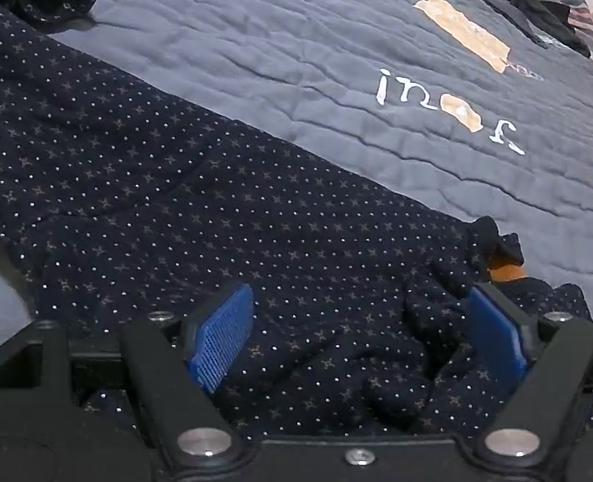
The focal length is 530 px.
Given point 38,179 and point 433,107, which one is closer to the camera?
point 38,179

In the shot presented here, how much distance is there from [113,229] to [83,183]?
27 mm

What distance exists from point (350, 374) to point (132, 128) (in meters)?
0.161

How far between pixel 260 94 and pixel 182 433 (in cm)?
36.6

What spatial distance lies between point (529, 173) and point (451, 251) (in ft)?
0.901

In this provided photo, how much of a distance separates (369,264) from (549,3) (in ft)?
5.226

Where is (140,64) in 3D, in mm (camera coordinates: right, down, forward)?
(-118, -126, 360)

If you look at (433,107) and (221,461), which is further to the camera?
(433,107)

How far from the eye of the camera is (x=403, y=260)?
0.316 m

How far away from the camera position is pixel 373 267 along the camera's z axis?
1.010 feet

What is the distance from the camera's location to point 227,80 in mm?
398

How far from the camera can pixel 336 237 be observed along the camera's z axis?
30.4 centimetres

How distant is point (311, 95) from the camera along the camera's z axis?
0.442 m

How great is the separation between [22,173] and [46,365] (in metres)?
0.156

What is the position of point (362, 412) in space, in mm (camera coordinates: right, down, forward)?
(27, 77, 223)

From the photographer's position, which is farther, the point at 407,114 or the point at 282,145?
the point at 407,114

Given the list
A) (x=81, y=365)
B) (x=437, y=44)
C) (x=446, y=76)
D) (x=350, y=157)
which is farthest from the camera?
(x=437, y=44)

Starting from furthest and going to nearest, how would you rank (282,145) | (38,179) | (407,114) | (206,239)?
(407,114) → (282,145) → (206,239) → (38,179)

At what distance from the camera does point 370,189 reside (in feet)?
1.081

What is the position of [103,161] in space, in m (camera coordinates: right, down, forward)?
(-0.096, -0.037, 0.247)

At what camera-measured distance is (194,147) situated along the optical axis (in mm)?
274

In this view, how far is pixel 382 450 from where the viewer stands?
63 mm

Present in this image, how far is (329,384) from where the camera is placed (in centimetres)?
22.4
